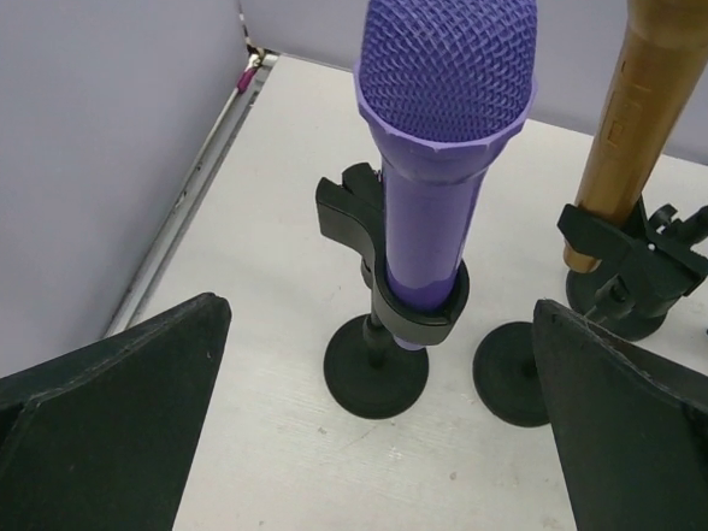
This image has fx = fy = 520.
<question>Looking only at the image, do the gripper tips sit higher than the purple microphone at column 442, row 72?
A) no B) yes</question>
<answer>A)</answer>
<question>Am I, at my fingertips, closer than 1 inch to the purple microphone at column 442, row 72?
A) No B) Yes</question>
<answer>A)</answer>
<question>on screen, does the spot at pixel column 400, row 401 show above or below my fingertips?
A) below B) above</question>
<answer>A)</answer>
